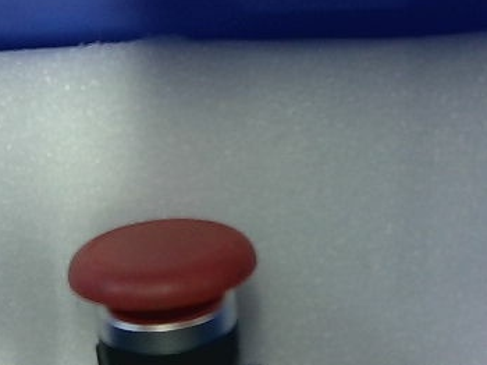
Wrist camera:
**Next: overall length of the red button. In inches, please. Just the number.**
1.5

